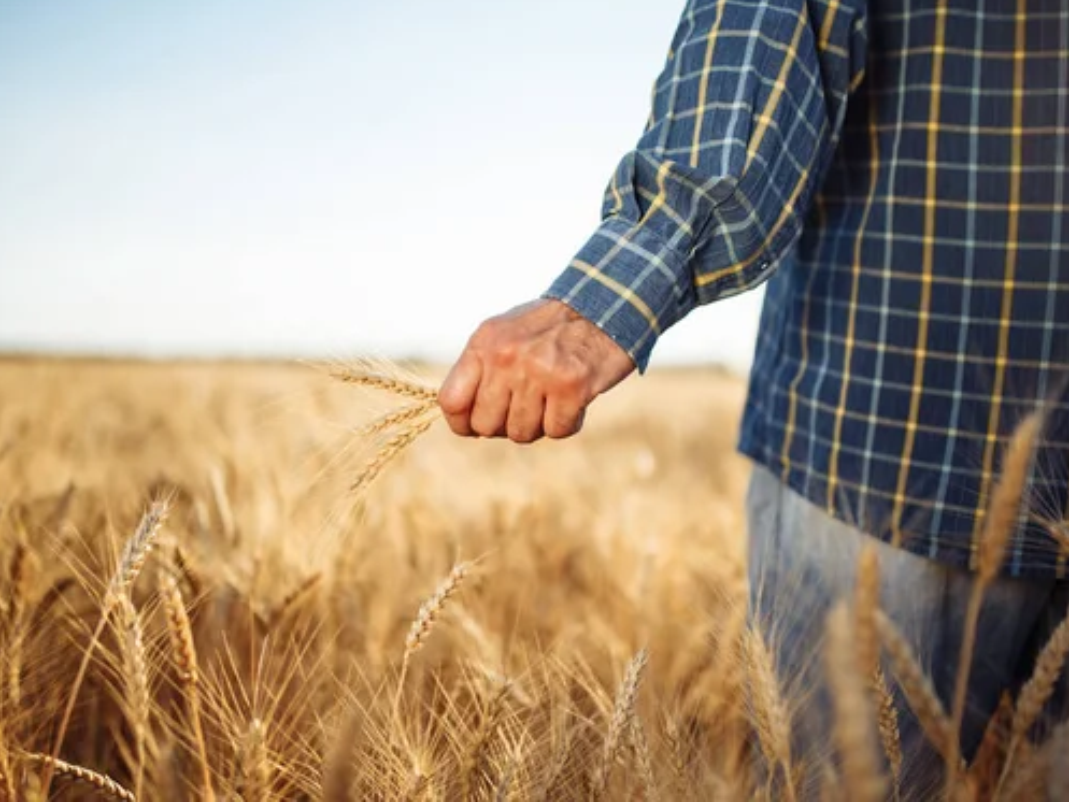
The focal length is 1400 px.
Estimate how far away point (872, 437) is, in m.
1.227
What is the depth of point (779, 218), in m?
1.144
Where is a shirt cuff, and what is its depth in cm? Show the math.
Pixel: (629, 284)
Edge pixels: (579, 252), (678, 319)
Size in the image = √((678 − 579)² + (319 − 252)²) = 120 px
Actual size ≈ 9.0 cm
Depth = focal length × actual size / size in the image = 1400 × 9.0 / 120 = 105.0 cm
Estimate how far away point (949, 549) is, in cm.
119.8
